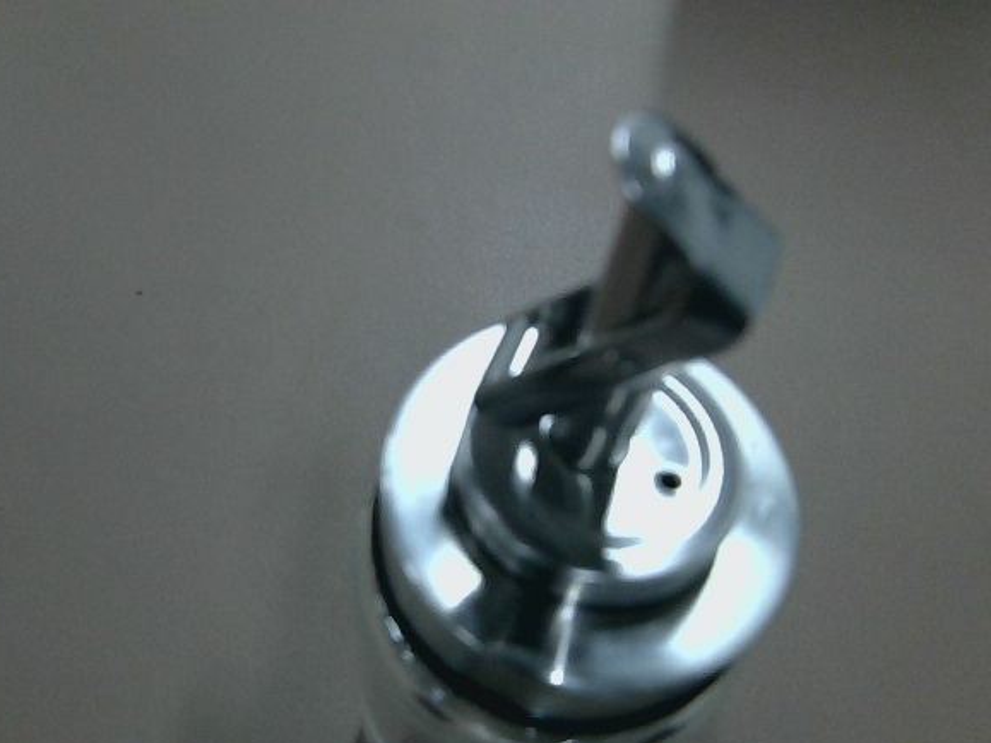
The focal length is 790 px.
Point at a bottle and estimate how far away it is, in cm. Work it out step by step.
Pixel: (582, 552)
Edges: (417, 380), (750, 641)
Apparent span = sqrt((750 - 417)**2 + (641 - 380)**2) = 423 px
True span ~ 5.0 cm
Distance from the camera = focal length * true span / apparent span = 790 * 5.0 / 423 = 9.3 cm
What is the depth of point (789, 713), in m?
0.243
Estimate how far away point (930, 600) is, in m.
0.265
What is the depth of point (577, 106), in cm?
37.9
